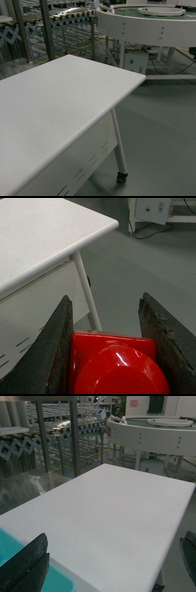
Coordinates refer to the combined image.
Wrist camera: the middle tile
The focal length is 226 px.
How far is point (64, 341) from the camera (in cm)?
7.4
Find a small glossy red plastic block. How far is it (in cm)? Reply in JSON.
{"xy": [115, 367], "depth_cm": 6.6}
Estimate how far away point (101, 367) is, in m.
0.067
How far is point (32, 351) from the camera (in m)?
0.068
